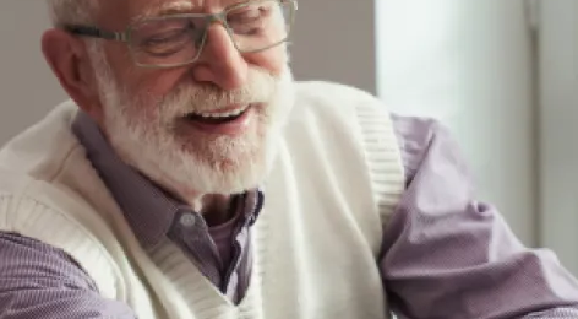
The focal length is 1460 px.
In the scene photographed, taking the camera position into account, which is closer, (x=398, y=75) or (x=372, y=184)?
(x=372, y=184)

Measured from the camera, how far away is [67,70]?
184 centimetres

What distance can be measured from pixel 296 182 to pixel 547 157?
980 millimetres

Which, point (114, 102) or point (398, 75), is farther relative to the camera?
point (398, 75)

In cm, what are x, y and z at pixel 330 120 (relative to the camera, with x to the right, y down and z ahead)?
(5, -5, 191)

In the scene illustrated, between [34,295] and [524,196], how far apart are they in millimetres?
1452

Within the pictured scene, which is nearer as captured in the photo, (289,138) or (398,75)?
(289,138)

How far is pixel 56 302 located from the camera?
1.49m

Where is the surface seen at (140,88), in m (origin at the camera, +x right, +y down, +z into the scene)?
(-0.18, -0.08, 1.76)

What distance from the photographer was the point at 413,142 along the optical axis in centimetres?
189

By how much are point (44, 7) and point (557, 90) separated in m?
1.05

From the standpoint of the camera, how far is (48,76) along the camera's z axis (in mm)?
3038

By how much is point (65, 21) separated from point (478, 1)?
108 centimetres

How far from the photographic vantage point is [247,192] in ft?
5.99

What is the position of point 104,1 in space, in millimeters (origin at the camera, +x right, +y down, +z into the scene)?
(-226, -193, 1788)

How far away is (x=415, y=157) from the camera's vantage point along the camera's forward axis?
74.1 inches

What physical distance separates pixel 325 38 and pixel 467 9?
10.6 inches

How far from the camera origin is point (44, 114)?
305cm

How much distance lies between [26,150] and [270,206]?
0.32 m

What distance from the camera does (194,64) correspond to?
5.77 ft

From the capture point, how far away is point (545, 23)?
2693 mm
